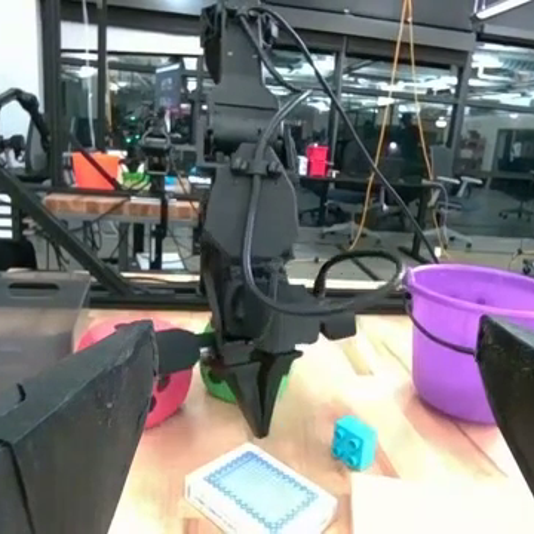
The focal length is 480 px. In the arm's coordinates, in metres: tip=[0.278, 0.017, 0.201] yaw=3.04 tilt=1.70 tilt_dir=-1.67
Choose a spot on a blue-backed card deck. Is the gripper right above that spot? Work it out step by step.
Blue-backed card deck: pixel (245, 490)
Where the gripper would land: below the picture
Offset right in the picture ≈ -0.027 m
Offset up in the picture ≈ 0.197 m
Picture right, in the arm's axes = (cos(yaw), sin(yaw)) = (cos(3.04), sin(3.04)) = (-0.995, 0.101)
Picture up, in the arm's axes = (-sin(yaw), cos(yaw)) = (-0.101, -0.995)
Move = offset right * picture right + offset up * picture up = -0.027 * (-0.995, 0.101) + 0.197 * (-0.101, -0.995) = (0.007, -0.199) m
Target = tip + move = (0.278, 0.017) + (0.007, -0.199) = (0.285, -0.182) m
Length of the move = sqrt(0.007^2 + (-0.199)^2) = 0.199 m
Lined up (within 0.02 m)? 0.199 >= 0.02, so no
